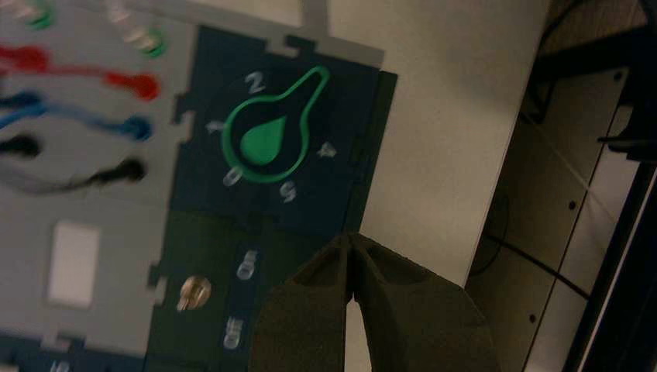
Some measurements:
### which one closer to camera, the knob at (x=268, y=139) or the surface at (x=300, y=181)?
the knob at (x=268, y=139)

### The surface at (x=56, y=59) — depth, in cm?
17.1 centimeters

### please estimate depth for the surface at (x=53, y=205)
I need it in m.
0.185 meters

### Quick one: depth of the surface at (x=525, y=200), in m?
0.429 meters

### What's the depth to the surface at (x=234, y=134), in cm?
16.2 centimeters

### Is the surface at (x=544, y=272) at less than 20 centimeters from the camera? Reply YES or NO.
NO

